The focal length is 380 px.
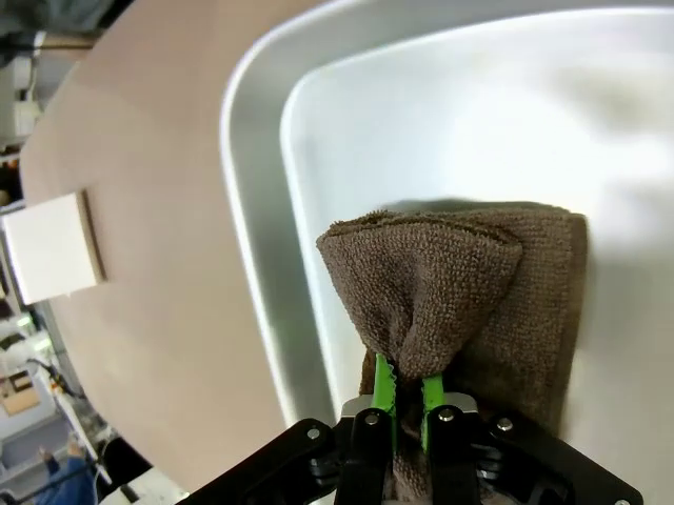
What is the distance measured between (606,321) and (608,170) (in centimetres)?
5.2

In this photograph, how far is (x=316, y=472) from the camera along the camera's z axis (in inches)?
3.64

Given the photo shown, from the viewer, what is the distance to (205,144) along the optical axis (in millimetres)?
206

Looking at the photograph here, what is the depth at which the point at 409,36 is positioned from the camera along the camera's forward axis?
12.1 centimetres

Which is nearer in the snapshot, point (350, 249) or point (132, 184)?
point (350, 249)

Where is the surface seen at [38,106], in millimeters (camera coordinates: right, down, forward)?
(-2804, -1507, 2675)

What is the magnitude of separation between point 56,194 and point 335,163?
0.471 meters

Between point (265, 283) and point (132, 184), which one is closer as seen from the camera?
point (265, 283)

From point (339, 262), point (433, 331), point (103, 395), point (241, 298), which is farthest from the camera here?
point (103, 395)

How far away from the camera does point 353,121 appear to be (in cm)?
14.9

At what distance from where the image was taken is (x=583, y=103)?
97 millimetres

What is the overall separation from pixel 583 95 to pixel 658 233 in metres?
0.051

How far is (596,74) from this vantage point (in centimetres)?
9.1

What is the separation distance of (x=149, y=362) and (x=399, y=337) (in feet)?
1.054

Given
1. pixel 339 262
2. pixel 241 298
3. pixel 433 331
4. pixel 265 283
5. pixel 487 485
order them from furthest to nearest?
pixel 241 298, pixel 265 283, pixel 339 262, pixel 433 331, pixel 487 485

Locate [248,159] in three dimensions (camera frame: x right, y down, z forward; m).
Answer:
(-0.037, -0.047, 0.164)

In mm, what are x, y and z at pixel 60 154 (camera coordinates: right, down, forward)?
(-340, -138, 384)

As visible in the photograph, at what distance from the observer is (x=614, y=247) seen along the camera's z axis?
10.3 centimetres

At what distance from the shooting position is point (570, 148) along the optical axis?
0.104m

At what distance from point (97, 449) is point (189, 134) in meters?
2.345

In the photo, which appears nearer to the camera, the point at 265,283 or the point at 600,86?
the point at 600,86

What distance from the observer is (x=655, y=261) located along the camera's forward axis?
9.5cm
